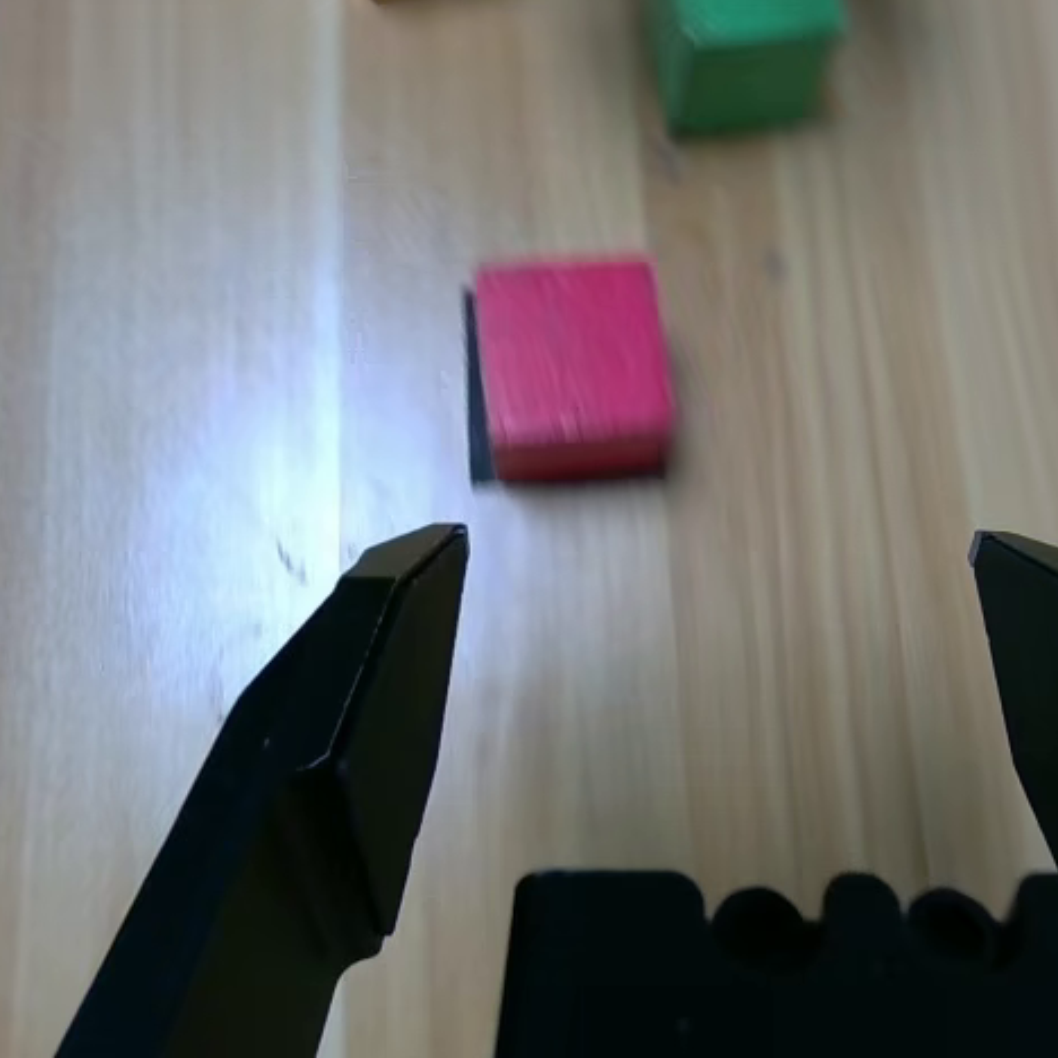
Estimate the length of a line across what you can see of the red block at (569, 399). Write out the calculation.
Physical size ≈ 5.4 cm
Endpoints: (563, 261), (574, 483)
Size in pixels = √((574 − 563)² + (483 − 261)²) = 222 px
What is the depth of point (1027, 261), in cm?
25.6
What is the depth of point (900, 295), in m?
0.250
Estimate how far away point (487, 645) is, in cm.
21.6
